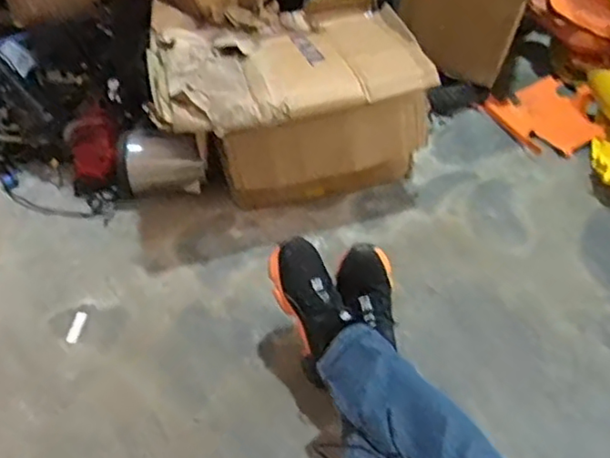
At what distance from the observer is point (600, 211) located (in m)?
1.348

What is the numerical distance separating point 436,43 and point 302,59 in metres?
0.572

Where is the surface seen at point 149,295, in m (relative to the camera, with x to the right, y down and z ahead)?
(-0.343, 0.146, 1.310)

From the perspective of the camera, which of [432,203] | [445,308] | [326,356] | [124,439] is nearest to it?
[326,356]

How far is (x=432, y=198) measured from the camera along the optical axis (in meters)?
1.433

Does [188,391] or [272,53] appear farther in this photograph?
[272,53]

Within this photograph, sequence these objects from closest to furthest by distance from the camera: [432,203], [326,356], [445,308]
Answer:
[326,356]
[445,308]
[432,203]

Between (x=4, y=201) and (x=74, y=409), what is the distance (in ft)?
2.166

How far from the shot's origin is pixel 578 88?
1550 mm

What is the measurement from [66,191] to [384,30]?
0.884m

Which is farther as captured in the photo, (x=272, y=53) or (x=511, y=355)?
(x=272, y=53)

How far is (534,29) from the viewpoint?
1.769 meters

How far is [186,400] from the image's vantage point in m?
1.124

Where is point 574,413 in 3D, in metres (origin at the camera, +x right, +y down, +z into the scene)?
(0.475, 0.326, 1.055)

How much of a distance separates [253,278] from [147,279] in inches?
9.60

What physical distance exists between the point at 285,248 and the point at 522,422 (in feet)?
1.717

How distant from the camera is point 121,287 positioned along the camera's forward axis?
132.0 centimetres

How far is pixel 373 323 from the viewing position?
1.023 m

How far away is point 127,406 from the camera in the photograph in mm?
1118

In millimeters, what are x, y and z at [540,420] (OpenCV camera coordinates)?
(417, 339, 1059)

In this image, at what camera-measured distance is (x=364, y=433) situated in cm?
81.5

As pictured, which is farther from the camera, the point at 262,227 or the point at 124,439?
the point at 262,227

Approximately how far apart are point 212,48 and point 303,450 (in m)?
0.823
